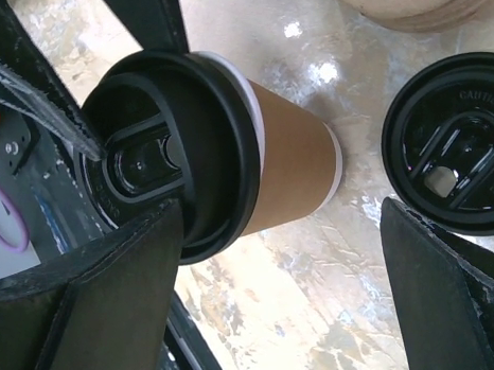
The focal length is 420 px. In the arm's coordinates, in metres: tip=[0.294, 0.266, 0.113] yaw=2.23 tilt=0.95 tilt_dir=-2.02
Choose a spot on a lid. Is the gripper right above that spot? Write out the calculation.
Lid: at (482, 130)
Going straight down, the gripper lands at: (378, 179)
Error right in the image ≈ 0.056 m
Error up in the image ≈ 0.027 m
Image right, in the arm's axes = (cos(yaw), sin(yaw)) = (cos(2.23), sin(2.23)) = (-0.612, 0.790)
Image up, in the arm's axes = (-sin(yaw), cos(yaw)) = (-0.790, -0.612)
Move = error right · image right + error up · image up = 0.056 · (-0.612, 0.790) + 0.027 · (-0.790, -0.612) = (-0.056, 0.028) m
Target = tip + move = (0.294, 0.266) + (-0.056, 0.028) = (0.238, 0.294) m
Length of the move = √((-0.056)² + 0.028²) = 0.063 m
Lined up (within 0.02 m)? 0.063 ≥ 0.02, so no
